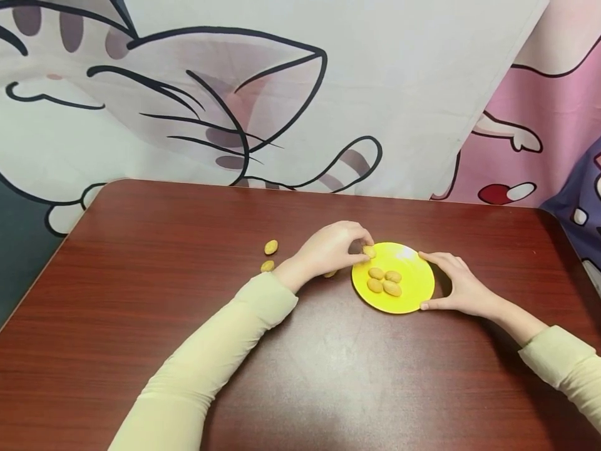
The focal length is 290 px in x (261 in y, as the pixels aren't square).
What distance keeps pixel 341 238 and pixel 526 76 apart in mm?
381

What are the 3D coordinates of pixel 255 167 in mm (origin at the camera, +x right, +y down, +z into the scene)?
(-89, -131, 607)

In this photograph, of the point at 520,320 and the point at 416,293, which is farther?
the point at 416,293

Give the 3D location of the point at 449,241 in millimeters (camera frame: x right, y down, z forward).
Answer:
(308, 38, 572)

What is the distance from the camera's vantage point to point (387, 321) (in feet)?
1.55

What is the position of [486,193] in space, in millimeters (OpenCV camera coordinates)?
(412, -78, 603)

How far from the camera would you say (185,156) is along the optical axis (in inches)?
23.60

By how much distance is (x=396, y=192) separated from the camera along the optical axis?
2.054 ft

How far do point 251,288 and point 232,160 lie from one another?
0.32 m

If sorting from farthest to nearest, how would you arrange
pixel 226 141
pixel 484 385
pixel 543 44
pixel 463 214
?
pixel 463 214
pixel 226 141
pixel 484 385
pixel 543 44

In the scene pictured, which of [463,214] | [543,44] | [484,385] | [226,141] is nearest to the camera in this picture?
[543,44]

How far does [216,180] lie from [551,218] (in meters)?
0.75

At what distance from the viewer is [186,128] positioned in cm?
54.3

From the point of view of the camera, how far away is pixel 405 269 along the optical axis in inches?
20.13

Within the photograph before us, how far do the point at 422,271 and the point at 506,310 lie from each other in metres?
0.15

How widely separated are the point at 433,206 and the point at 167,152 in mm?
574

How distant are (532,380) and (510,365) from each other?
0.04 m

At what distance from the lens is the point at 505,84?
40.9 centimetres

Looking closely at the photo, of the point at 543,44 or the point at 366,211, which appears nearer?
the point at 543,44

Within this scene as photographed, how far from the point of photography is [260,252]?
56.0 centimetres

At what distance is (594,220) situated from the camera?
1.502ft

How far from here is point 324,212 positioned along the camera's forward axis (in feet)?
2.09

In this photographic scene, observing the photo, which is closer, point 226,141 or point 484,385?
point 484,385
